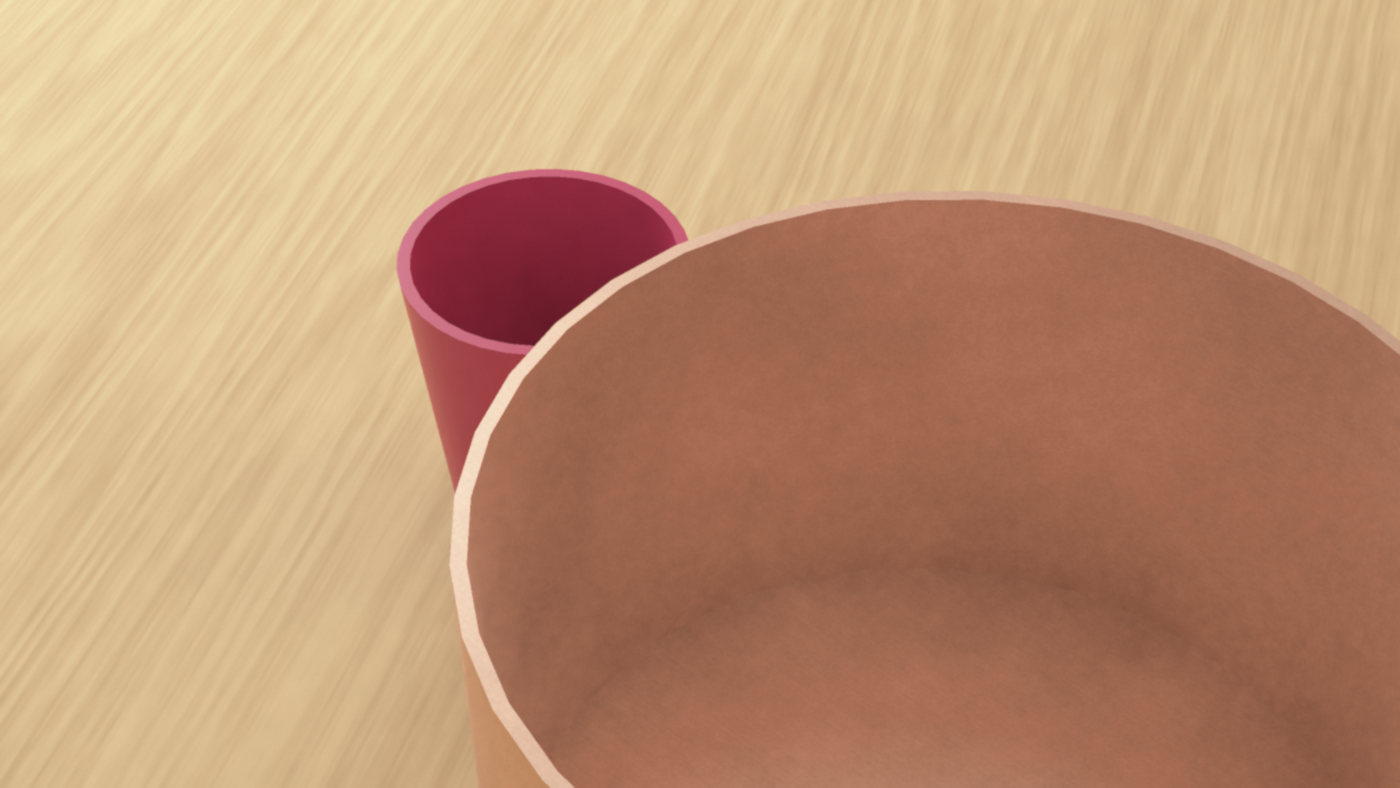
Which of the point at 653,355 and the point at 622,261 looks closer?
the point at 653,355

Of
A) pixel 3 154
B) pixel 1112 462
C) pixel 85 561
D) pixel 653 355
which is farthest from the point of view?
pixel 3 154

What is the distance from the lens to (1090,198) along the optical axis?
68.7 centimetres

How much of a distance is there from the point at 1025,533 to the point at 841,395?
0.206 ft

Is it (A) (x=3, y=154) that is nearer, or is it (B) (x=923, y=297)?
(B) (x=923, y=297)

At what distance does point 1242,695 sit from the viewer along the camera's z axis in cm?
54.1

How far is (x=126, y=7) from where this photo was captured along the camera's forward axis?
756mm

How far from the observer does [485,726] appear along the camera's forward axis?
1.332 feet

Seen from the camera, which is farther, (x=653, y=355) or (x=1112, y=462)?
(x=1112, y=462)

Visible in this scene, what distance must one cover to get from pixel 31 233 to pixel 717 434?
25.1cm

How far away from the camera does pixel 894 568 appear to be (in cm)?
57.0

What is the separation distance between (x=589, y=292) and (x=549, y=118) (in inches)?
6.02

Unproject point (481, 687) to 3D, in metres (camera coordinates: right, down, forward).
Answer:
(-0.037, 0.050, 0.398)

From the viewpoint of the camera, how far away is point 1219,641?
21.45 inches

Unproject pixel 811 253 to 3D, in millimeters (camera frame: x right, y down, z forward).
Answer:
(24, -30, 501)

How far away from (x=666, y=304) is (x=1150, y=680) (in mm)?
152

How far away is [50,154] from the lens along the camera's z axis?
69.7 cm

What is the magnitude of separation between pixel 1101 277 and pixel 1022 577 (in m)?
0.095

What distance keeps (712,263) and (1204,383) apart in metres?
0.112

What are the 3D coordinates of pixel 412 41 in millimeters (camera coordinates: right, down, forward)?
(-92, -112, 743)

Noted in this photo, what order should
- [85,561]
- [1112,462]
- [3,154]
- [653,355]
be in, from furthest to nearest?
[3,154] → [85,561] → [1112,462] → [653,355]

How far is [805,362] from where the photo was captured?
0.521 meters

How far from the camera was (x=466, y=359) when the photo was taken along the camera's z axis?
1.695ft
